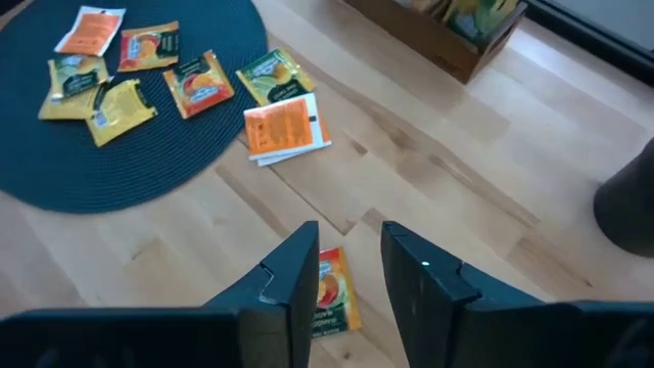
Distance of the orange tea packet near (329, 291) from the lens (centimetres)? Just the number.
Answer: 31.3
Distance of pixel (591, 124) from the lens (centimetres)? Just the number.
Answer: 35.9
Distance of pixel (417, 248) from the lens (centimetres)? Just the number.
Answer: 8.4
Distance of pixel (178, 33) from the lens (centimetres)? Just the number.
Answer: 43.2
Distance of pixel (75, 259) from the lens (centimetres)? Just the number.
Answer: 33.9
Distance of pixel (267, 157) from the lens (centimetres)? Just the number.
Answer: 36.4
